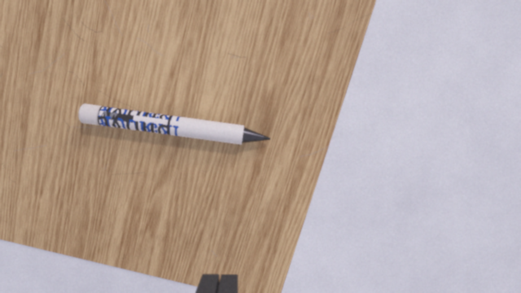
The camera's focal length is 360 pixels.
For alignment with the marker near (x=168, y=124), the direction of travel is left.
The off-center distance of the spot at (x=515, y=37) from the gripper centerline is 18.5 cm to the right.
Pointing the fingers straight at the spot at (x=360, y=39) calls for a shift of 8.1 cm to the right and 10.9 cm up.
Moving straight along its axis, the tool tip reaches the level of the marker near (x=168, y=124) after 9.6 cm.
In the tool frame, the up-or-down offset from the tool line to the marker near (x=168, y=124) is 5.4 cm up.
Measured left/right from the fingertips, the spot at (x=159, y=284) sits 6.1 cm to the left.
